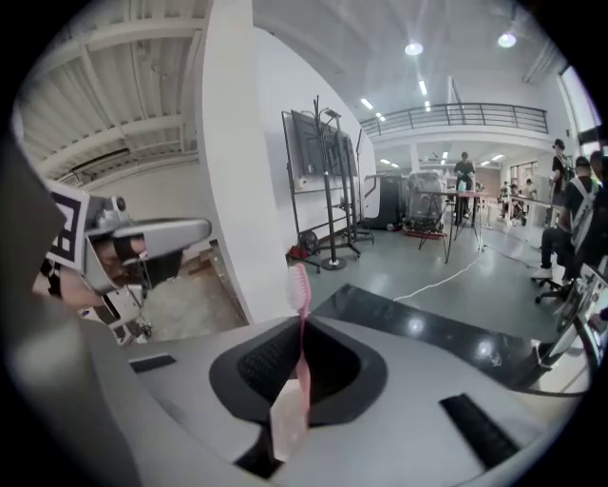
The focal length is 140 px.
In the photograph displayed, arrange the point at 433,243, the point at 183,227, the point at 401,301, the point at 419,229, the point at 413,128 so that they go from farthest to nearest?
the point at 413,128 > the point at 419,229 > the point at 433,243 > the point at 401,301 > the point at 183,227

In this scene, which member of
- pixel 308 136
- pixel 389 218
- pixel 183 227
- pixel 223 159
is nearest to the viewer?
pixel 183 227

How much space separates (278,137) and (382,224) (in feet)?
7.053

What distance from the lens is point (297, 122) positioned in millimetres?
1112

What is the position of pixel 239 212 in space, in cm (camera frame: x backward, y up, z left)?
(-48.0, 10.7, 22.8)

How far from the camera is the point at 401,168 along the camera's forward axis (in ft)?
12.438

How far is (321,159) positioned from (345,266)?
3.755 feet

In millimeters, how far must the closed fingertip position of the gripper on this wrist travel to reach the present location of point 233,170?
504

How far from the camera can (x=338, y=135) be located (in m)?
1.371

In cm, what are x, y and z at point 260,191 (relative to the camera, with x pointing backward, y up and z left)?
(-52.3, 19.7, 16.7)

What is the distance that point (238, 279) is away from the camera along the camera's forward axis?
51.1 centimetres

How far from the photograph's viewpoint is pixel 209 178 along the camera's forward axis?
0.392m

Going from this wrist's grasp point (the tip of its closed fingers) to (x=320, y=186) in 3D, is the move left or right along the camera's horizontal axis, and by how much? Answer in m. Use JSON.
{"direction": "right", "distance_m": 0.198}

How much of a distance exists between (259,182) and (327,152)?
122.0 cm

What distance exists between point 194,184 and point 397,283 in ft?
10.825

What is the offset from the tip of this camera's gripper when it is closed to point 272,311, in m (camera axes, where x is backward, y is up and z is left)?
(-0.536, -0.278, 0.146)

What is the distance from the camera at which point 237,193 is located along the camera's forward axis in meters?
0.460

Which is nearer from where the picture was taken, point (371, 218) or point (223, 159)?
point (223, 159)

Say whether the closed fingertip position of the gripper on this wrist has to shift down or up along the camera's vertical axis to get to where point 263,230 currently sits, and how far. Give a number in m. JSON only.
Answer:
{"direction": "up", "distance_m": 0.101}

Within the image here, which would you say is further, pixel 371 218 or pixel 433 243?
pixel 371 218

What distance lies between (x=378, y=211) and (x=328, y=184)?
1526 millimetres

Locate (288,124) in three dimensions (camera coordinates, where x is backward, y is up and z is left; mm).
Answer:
(-1150, 1145, 152)

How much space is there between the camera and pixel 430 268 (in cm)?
111.4

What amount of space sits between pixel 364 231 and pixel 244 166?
212.9cm

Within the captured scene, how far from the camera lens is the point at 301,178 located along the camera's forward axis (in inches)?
51.32

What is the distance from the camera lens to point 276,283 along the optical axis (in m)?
0.644

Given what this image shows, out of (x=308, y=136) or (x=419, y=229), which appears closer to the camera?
(x=308, y=136)
